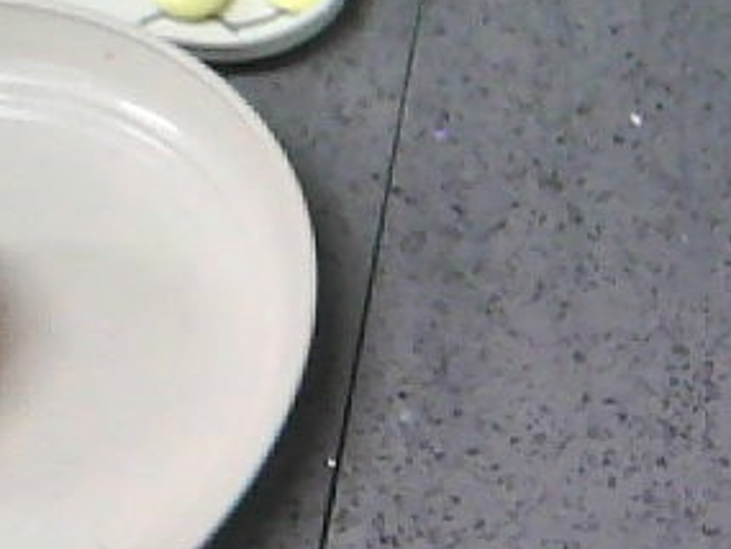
Does pixel (332, 234) sit beyond the 200 millimetres mark from the camera? (Y/N)
Y
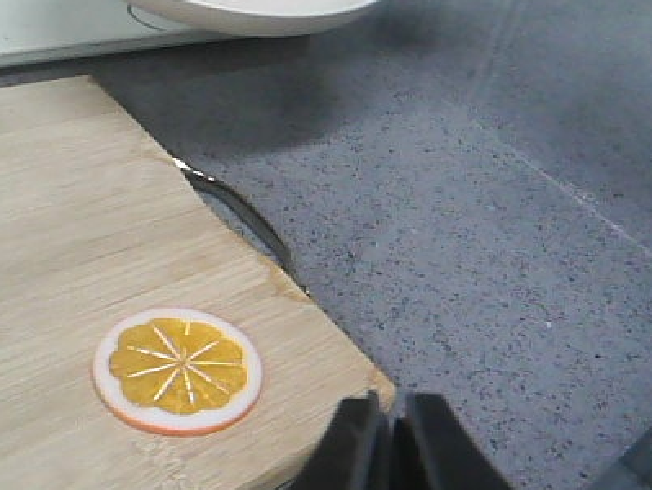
Does pixel (397, 141) sit beyond the 400 millimetres mark from the camera? (Y/N)
Y
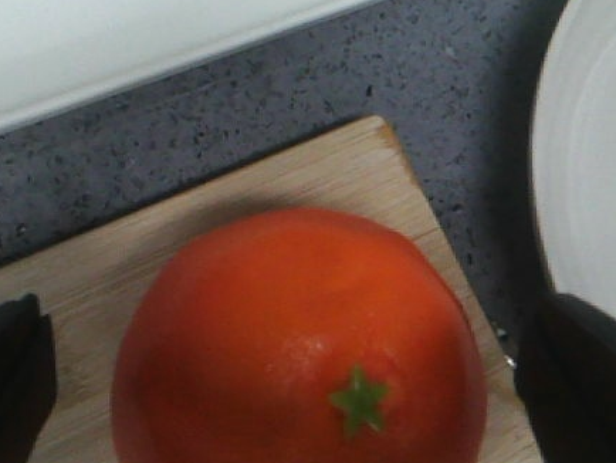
Does pixel (538, 374) sit beyond the 83 millimetres mark from the camera? (Y/N)
Y
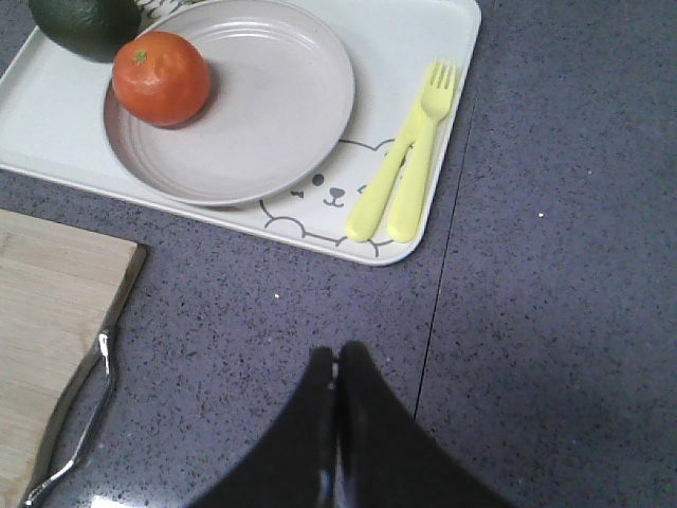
Does pixel (654, 305) sit beyond the 200 millimetres mark from the camera? (Y/N)
Y
